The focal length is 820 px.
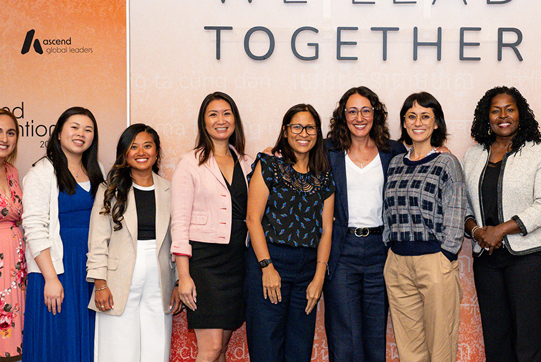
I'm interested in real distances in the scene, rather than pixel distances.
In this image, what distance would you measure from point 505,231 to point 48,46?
9.47 ft

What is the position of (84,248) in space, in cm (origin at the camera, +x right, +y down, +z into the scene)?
(-95, 35, 441)

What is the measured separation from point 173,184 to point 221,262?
0.46 meters

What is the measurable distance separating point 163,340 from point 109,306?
13.0 inches

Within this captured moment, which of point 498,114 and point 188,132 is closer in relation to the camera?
point 498,114

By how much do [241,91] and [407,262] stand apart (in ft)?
4.77

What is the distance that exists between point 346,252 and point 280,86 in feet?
3.80

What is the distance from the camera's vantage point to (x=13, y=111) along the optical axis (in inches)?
200

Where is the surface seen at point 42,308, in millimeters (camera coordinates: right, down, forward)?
(-1156, 650, 4395)

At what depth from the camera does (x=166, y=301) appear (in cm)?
435

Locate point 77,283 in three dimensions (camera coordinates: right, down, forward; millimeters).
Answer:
(-978, 525, 4386)

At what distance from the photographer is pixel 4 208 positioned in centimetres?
436

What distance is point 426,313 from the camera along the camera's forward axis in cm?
414

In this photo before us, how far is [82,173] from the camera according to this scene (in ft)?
14.6

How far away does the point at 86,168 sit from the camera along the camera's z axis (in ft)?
14.7

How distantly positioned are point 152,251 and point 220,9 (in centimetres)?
150

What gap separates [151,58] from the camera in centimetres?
489

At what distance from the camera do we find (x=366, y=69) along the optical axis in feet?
15.6

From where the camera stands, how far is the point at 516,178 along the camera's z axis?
4030 millimetres
